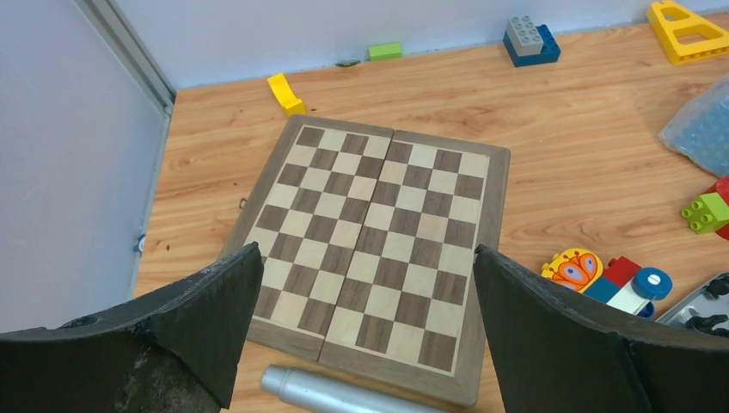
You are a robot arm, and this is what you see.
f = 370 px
(1) gripper has to go left to reach the yellow block at (290, 102)?
Solution: yes
(2) How far does the board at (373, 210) sit to either side of the jaws (cm)?
Solution: right by 0.3 centimeters
